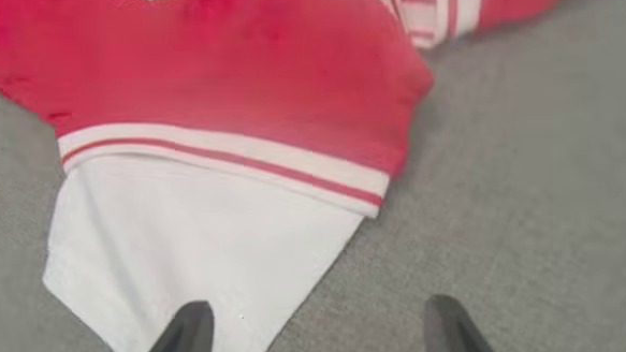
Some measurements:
The spot at pixel x=59, y=54 sits 10.4 in from the camera.
Of the spot at pixel x=194, y=152 and the spot at pixel x=51, y=60, the one in front from the camera's view is the spot at pixel x=194, y=152.
The spot at pixel x=521, y=48 is at a depth of 7.8 in.
